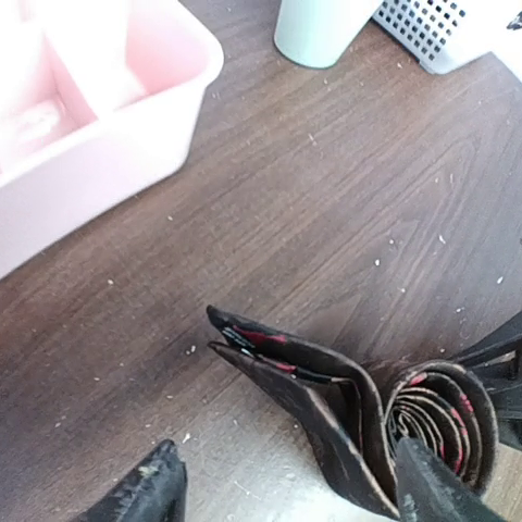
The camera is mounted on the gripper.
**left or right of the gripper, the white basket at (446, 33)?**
Right

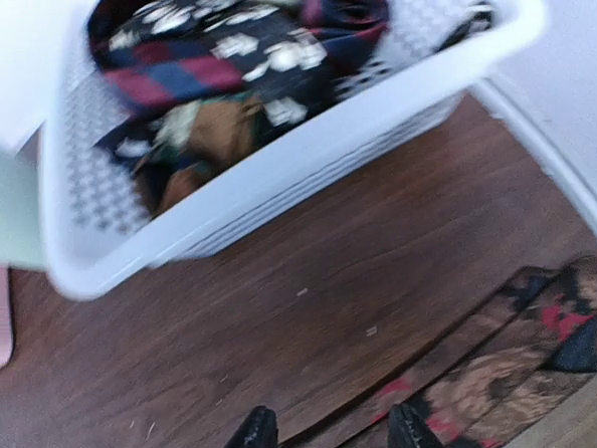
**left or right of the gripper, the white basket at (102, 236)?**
Left

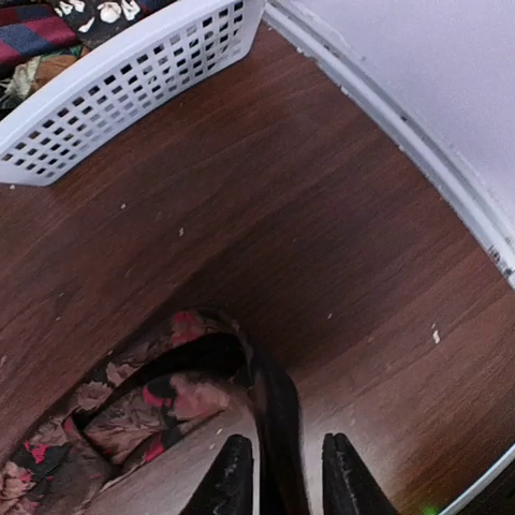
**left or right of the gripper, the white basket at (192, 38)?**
Left

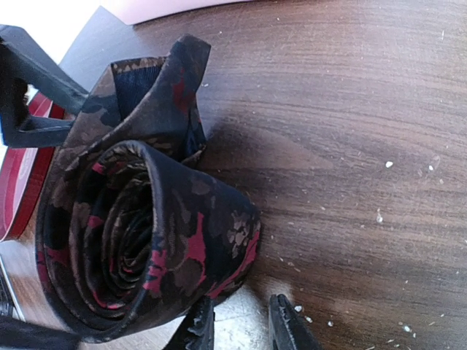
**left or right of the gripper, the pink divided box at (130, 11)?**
Left

